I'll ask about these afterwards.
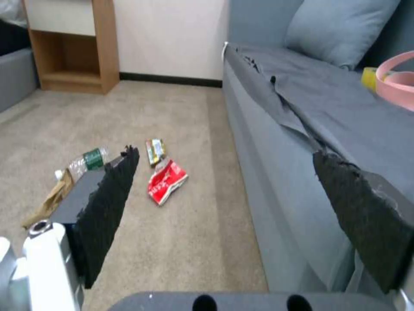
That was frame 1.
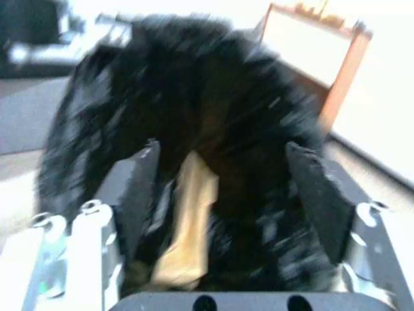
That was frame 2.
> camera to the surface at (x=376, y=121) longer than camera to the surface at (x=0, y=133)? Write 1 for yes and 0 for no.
1
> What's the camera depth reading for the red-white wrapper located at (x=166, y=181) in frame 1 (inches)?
29.7 in
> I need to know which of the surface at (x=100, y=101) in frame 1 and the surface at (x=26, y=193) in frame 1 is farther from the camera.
the surface at (x=100, y=101) in frame 1
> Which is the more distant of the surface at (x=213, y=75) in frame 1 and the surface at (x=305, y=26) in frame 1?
the surface at (x=213, y=75) in frame 1
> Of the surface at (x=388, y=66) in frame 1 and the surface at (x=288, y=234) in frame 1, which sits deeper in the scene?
the surface at (x=388, y=66) in frame 1
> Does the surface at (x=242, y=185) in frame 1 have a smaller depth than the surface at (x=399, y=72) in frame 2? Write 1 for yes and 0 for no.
1
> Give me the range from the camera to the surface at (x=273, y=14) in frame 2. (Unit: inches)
38.8 in
